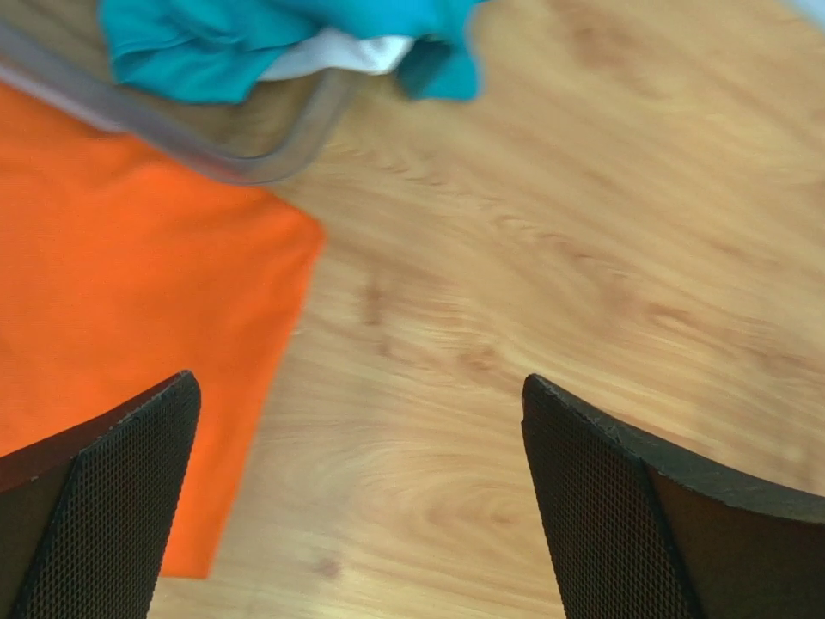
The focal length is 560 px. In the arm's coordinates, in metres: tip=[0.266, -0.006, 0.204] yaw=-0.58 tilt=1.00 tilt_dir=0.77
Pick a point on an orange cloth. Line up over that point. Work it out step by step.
Orange cloth: at (39, 269)
Going straight down, the gripper lands at: (259, 372)
Offset right in the picture ≈ -0.113 m
Offset up in the picture ≈ 0.050 m
Picture right, in the arm's axes = (cos(yaw), sin(yaw)) = (cos(-0.58), sin(-0.58)) = (0.836, -0.548)
Picture up, in the arm's axes = (-sin(yaw), cos(yaw)) = (0.548, 0.836)
Move = offset right × picture right + offset up × picture up = -0.113 × (0.836, -0.548) + 0.050 × (0.548, 0.836) = (-0.067, 0.104) m
Goal = tip + move = (0.266, -0.006) + (-0.067, 0.104) = (0.199, 0.098) m
Length of the move = √((-0.067)² + 0.104²) = 0.124 m
Lined up to begin with (within 0.02 m)? 0.124 ≥ 0.02, so no
